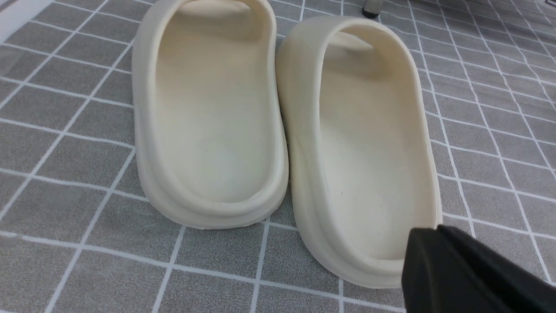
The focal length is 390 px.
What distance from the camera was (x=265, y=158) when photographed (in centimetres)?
24.7

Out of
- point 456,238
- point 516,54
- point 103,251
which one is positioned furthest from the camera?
point 516,54

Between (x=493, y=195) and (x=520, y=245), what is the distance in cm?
4.5

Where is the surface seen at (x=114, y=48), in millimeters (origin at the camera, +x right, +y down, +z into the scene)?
(-141, -93, 344)

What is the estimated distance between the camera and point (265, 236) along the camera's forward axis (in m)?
0.24

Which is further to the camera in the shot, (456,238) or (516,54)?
(516,54)

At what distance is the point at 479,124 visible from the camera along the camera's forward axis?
0.37 metres

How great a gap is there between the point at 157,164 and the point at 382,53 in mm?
192

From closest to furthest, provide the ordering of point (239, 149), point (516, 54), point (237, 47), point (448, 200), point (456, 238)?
point (456, 238)
point (239, 149)
point (448, 200)
point (237, 47)
point (516, 54)

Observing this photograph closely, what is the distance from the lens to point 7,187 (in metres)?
0.23

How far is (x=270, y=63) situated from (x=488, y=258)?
22.1 cm

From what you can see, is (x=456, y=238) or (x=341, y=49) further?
(x=341, y=49)

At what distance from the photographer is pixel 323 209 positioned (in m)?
0.22

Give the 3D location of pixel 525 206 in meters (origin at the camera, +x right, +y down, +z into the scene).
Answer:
(0.191, 0.039, 0.305)

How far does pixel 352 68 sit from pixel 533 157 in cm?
18.0

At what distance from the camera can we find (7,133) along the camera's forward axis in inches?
10.17

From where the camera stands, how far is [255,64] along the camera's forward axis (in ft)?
1.02

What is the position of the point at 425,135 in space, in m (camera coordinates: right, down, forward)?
(0.102, -0.015, 0.273)

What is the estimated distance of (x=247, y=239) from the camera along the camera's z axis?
9.29 inches

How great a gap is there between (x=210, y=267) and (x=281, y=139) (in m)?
0.09

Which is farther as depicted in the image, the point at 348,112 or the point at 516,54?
the point at 516,54

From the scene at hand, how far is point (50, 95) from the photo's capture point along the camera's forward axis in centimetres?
29.0

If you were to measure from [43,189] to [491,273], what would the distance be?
0.24 metres
